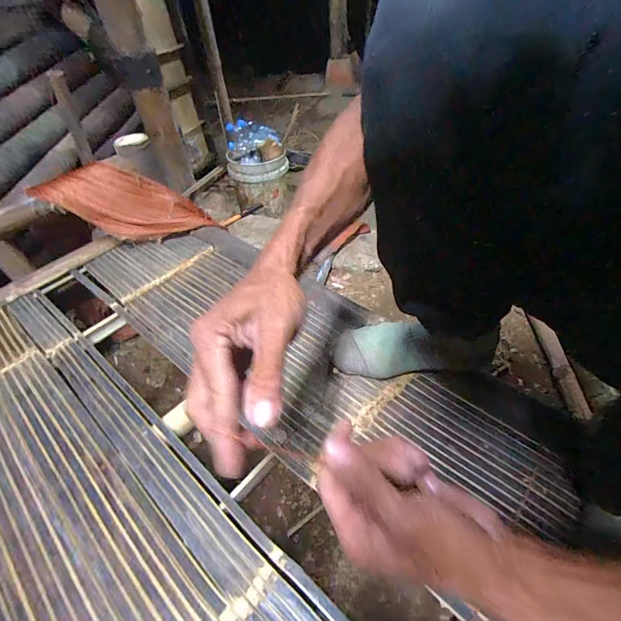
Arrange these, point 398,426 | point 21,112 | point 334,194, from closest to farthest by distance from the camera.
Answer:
point 334,194 < point 398,426 < point 21,112

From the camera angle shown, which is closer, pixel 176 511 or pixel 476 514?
pixel 476 514

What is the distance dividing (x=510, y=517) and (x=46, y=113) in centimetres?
144.8

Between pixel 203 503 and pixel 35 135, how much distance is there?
3.690 feet

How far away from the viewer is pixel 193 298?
643 millimetres

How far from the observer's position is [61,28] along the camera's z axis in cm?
104.3

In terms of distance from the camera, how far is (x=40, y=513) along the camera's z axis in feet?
1.240

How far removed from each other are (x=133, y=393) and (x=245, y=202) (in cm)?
146.6

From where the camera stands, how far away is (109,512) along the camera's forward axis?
37.8cm

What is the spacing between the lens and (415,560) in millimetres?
194

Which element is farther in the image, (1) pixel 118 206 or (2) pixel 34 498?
(1) pixel 118 206

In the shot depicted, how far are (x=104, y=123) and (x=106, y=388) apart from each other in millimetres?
1112

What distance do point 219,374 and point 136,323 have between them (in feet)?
1.472

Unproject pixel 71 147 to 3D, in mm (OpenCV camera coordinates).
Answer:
(-735, -503, 1048)

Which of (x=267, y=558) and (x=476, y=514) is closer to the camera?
(x=476, y=514)

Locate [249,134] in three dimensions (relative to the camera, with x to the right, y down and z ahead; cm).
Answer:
(-29.0, -83.8, 162.1)

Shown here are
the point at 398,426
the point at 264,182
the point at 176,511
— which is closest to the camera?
the point at 176,511

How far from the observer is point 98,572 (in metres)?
0.343

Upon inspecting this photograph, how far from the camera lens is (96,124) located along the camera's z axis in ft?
3.866

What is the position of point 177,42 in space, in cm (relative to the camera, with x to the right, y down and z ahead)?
(-66.3, -133.5, 169.4)

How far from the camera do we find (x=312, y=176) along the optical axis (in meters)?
0.321

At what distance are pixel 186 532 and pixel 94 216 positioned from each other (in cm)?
65.8

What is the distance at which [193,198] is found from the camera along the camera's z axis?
60.14 inches
